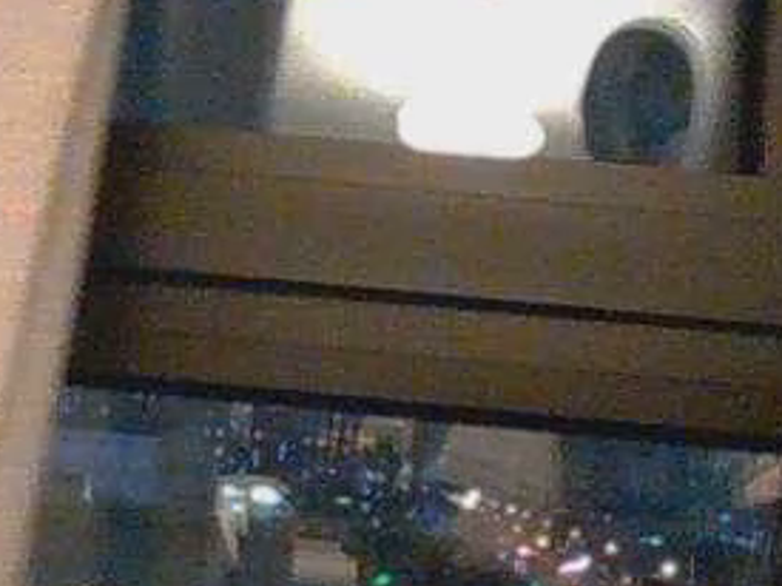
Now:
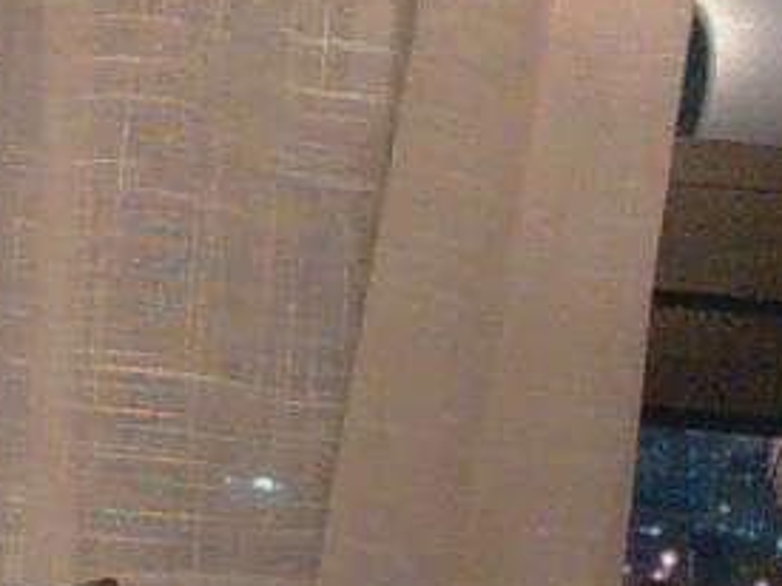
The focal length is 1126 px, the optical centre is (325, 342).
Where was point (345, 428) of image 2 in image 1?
hidden
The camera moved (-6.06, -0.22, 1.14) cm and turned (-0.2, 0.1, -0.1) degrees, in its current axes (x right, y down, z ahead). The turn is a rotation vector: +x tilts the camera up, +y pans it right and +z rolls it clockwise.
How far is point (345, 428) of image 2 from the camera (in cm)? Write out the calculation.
In image 1: hidden, so can't triangulate
Depth ≈ 33.9 cm
